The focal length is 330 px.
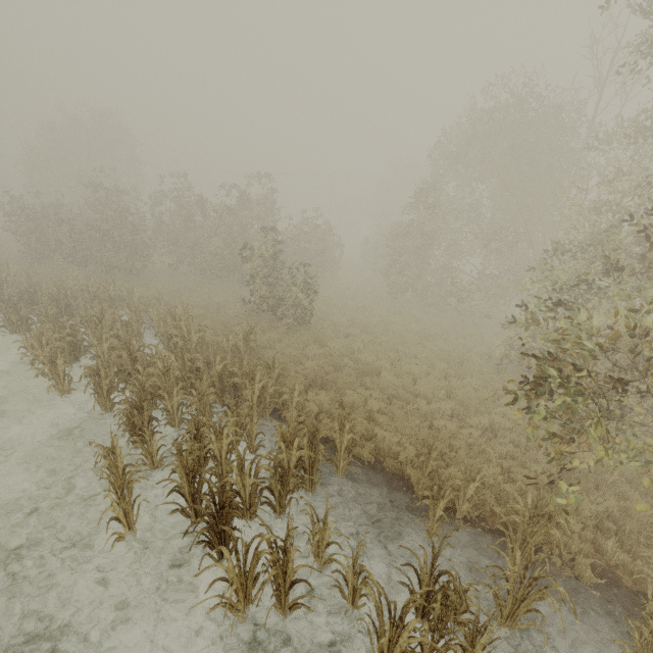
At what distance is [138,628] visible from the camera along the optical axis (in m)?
4.61

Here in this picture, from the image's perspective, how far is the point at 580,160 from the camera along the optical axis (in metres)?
14.4

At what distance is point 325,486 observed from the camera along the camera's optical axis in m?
6.97

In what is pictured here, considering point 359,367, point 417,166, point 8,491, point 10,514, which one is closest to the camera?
point 10,514

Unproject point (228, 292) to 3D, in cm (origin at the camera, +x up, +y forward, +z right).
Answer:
(222, 2120, -639)

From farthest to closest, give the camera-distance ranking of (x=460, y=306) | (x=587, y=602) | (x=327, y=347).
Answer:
(x=460, y=306)
(x=327, y=347)
(x=587, y=602)

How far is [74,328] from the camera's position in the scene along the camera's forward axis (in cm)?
1105

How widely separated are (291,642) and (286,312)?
35.9 ft

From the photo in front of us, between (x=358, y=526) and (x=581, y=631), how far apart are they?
3495mm

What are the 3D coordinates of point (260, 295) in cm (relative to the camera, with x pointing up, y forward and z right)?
(141, 1476, -297)

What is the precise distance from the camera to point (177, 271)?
24609 mm

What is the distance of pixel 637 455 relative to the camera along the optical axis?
14.2 ft

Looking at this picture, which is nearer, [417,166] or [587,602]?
[587,602]

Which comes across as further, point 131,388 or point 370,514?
point 131,388

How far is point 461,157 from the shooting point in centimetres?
1967

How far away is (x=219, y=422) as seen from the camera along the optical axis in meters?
6.27

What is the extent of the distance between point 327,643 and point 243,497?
2.38 metres

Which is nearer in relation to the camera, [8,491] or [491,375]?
[8,491]

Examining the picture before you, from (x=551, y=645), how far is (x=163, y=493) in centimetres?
692

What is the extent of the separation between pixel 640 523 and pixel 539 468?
5.64 ft

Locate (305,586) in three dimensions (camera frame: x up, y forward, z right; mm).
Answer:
(-4147, 5215, -334)

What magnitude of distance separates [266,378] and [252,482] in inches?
130

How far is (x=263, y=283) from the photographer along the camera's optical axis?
48.2 ft
